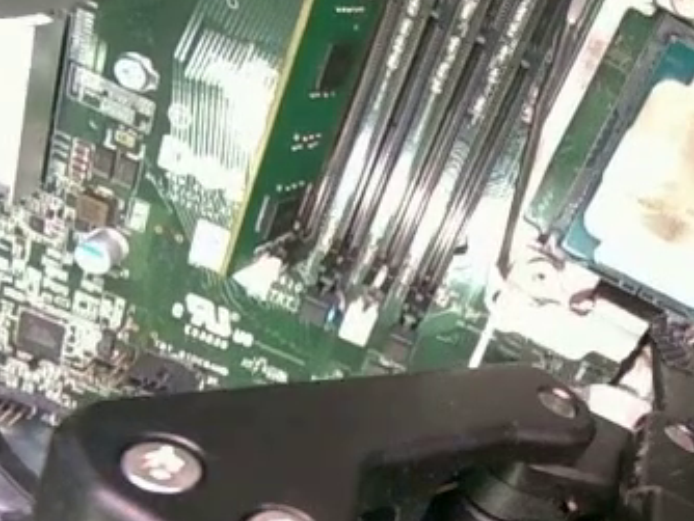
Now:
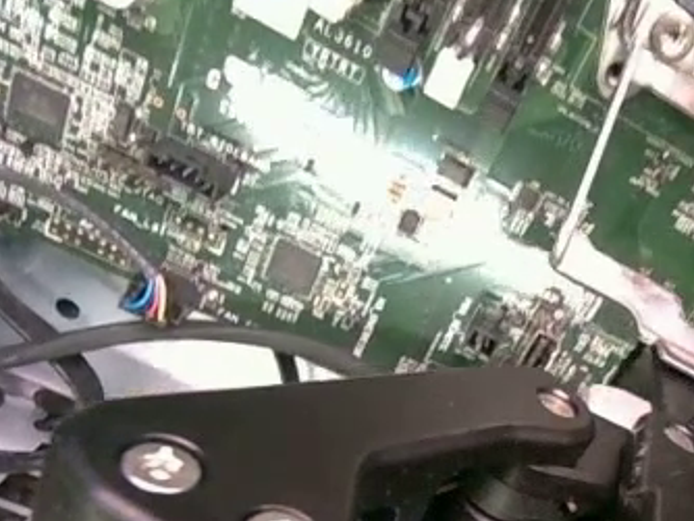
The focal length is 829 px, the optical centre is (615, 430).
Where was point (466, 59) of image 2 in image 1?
[371, 309]
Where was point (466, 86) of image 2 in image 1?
[372, 328]
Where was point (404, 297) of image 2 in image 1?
hidden
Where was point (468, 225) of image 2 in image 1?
hidden
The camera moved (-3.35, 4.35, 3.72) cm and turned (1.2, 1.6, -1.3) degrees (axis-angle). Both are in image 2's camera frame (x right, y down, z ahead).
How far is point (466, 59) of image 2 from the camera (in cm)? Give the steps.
Match in image 1: (371, 309)
Lens distortion: small
Corrected for the turn = (371, 309) rotated by (-1.2, -1.6, 1.3) degrees = (349, 320)
Disparity in y = 320 − 59 = 261 px
Pixels from centre = 320 − 430 = -110 px
Depth = (focal length × move down − pixels from centre × move ahead) / disparity = (829 × 4.35 − (-110) × 3.72) / 261 = (3606.15 − (-409.2)) / 261 = 4015.35 / 261 = 15.4 cm
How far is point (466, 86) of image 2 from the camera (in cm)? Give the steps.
Match in image 1: (372, 328)
Lens distortion: small
Corrected for the turn = (372, 328) rotated by (-1.2, -1.6, 1.3) degrees = (349, 339)
Disparity in y = 339 − 86 = 253 px
Pixels from centre = 339 − 430 = -91 px
Depth = (focal length × move down − pixels from centre × move ahead) / disparity = (829 × 4.35 − (-91) × 3.72) / 253 = (3606.15 − (-338.52)) / 253 = 3944.67 / 253 = 15.6 cm
